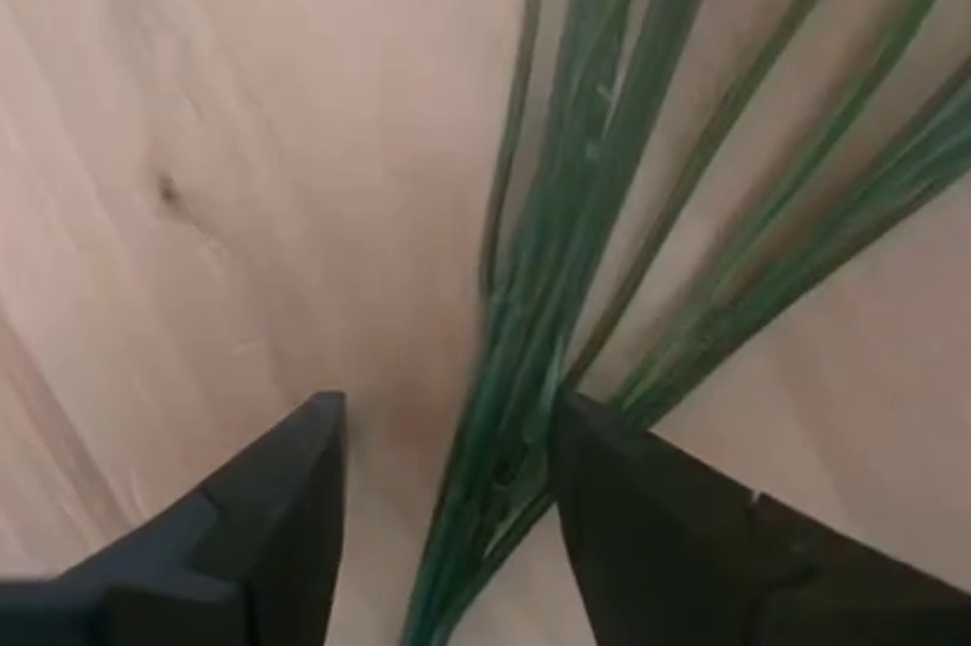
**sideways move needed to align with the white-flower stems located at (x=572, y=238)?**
right by 0.014 m

